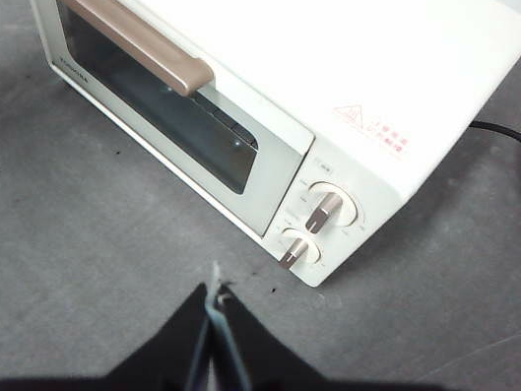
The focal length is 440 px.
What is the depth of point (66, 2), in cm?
31.5
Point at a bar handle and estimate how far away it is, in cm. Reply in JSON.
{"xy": [184, 72], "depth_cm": 28.5}
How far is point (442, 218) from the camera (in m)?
0.484
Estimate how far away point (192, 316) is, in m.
0.104
